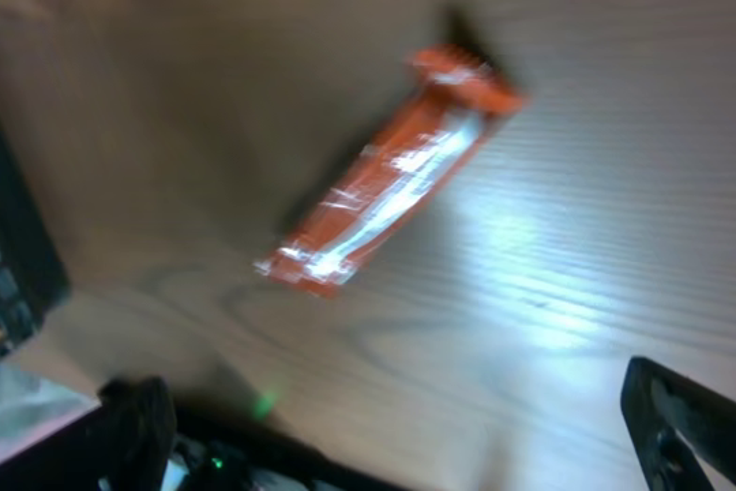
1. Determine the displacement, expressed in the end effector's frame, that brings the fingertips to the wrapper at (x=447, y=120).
1.1 in to the right, 1.5 in up, 5.4 in forward
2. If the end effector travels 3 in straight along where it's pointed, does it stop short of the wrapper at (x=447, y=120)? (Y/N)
Y
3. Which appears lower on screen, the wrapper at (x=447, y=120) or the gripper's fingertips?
the gripper's fingertips
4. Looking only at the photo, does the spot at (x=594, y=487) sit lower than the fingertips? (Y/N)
Y
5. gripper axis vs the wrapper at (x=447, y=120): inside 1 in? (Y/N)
N
